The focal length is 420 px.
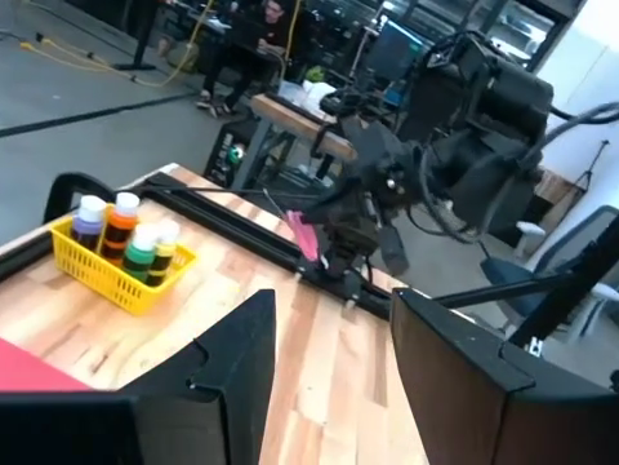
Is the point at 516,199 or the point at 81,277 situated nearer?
the point at 516,199

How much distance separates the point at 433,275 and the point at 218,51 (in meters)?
3.210

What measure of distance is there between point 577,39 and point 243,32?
3258 millimetres

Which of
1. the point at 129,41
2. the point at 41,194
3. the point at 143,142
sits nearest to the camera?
the point at 41,194

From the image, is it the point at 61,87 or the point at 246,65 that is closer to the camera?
the point at 61,87

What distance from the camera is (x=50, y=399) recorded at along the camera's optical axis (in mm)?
34

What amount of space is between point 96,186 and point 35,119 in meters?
2.503

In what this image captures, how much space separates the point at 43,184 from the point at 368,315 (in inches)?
79.44

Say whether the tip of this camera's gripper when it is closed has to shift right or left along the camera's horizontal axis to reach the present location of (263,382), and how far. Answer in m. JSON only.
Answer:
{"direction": "left", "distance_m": 0.017}

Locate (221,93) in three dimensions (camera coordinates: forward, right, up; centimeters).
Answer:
(467.0, -99.3, 155.3)

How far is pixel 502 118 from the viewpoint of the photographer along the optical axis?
393 mm

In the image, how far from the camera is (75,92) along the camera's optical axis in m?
3.227

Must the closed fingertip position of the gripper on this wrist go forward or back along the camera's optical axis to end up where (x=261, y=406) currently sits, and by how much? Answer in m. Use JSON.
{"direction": "back", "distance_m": 0.028}

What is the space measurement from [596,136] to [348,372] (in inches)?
195.09

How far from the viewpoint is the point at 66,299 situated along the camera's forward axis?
0.481 m

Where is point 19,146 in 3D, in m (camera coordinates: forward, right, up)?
(2.272, -1.609, 0.476)

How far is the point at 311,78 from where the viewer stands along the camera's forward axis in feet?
8.552

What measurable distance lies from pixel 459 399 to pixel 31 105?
11.058 ft

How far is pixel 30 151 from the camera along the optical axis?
7.451 feet

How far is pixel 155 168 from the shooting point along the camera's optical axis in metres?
2.806

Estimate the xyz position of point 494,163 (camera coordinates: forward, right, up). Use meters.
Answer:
(0.353, 0.155, 0.058)

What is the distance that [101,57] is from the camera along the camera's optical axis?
13.951ft

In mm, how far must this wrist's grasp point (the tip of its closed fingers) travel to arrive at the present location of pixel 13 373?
352

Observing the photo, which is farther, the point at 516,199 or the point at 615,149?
the point at 615,149

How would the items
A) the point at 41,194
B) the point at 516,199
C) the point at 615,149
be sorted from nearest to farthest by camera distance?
the point at 516,199 → the point at 41,194 → the point at 615,149

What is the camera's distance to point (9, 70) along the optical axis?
3001mm

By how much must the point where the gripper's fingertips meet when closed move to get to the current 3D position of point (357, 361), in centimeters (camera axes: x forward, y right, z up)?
(52.7, 6.5, -17.6)
